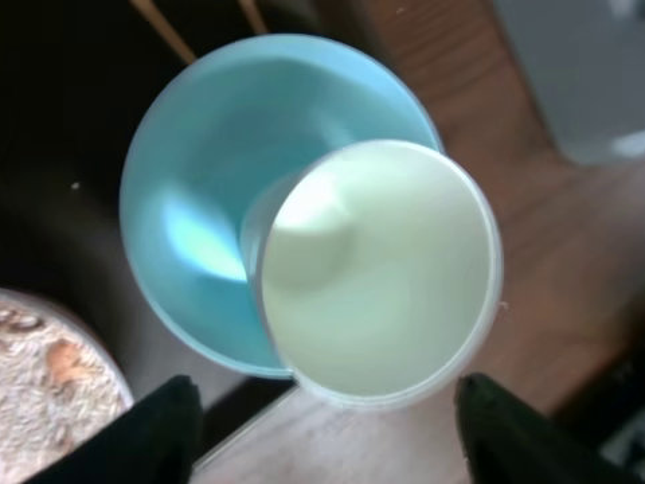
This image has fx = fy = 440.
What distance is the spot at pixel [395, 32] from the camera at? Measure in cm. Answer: roughly 20 centimetres
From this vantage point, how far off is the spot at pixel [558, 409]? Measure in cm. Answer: roughly 27 centimetres
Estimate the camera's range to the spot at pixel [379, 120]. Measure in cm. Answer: roughly 17 centimetres
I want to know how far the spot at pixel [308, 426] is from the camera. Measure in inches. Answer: roughly 8 inches
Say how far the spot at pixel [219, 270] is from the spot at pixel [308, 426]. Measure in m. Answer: roughly 0.10 metres
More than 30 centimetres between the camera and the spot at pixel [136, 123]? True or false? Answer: false
